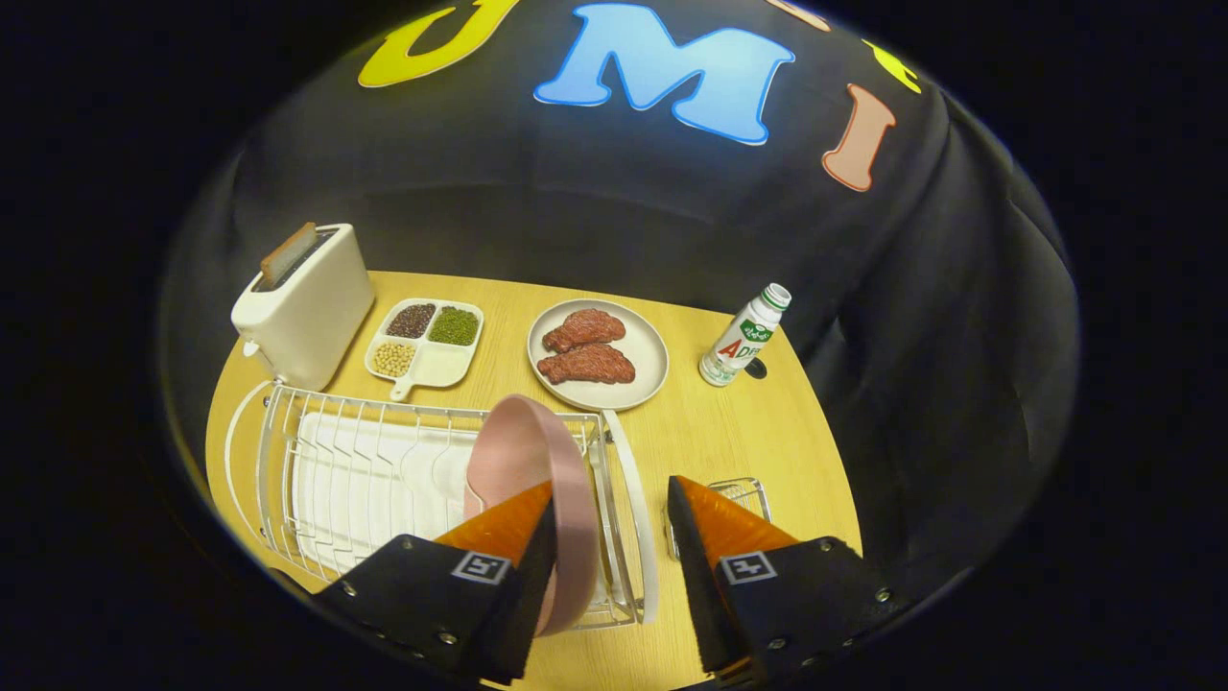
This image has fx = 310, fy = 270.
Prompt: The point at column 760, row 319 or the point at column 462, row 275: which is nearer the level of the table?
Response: The point at column 462, row 275 is lower.

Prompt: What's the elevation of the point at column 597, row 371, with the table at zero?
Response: It's 20 mm up.

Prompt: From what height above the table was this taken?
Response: It's 357 mm up.

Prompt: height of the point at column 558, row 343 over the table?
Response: Its height is 23 mm.

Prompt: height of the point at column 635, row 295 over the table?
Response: Its height is 0 mm.

